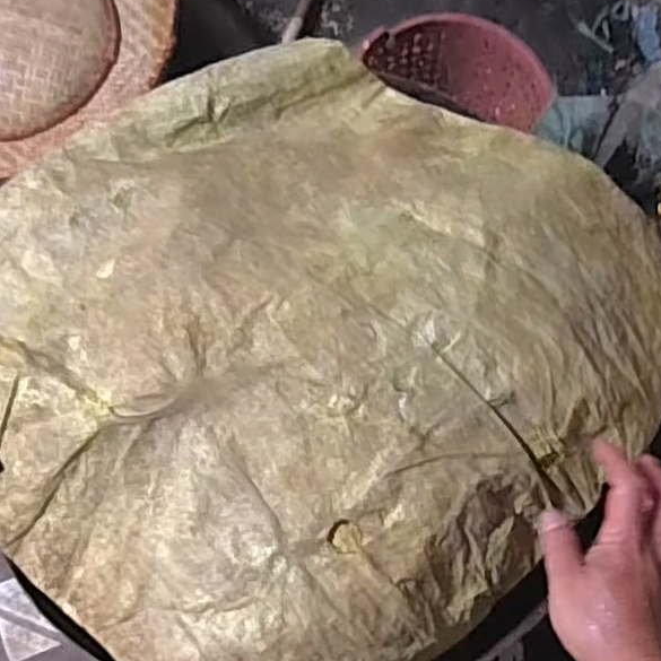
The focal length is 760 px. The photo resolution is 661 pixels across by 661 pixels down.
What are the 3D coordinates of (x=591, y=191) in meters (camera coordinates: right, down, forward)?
(0.217, -0.112, 0.641)

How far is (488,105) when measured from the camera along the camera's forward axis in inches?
50.43

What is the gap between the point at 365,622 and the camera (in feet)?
1.73

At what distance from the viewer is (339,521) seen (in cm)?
53.6

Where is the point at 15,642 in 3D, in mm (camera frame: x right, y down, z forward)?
(-508, 507, 1201)

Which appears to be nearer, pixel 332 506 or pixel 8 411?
pixel 332 506

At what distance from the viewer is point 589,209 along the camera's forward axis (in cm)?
63.0

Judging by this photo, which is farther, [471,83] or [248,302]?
[471,83]

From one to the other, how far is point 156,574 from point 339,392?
0.640ft

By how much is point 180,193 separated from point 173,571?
30.4cm

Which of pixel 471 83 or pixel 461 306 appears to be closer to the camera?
pixel 461 306

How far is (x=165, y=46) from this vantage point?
125.0cm

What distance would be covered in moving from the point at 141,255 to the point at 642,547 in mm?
431

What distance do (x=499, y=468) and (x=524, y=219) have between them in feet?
0.67

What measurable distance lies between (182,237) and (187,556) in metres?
0.25

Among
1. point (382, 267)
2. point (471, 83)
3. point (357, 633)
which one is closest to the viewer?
point (357, 633)

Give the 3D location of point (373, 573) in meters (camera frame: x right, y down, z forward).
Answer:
(0.031, 0.176, 0.530)

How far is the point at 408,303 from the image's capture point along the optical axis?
0.57 metres

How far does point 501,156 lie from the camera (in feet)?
2.18

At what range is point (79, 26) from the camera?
4.291 ft

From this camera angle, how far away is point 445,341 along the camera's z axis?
1.837ft

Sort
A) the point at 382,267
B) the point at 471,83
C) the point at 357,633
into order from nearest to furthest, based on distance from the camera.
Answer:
1. the point at 357,633
2. the point at 382,267
3. the point at 471,83

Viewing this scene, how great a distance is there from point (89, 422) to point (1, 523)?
4.45 inches
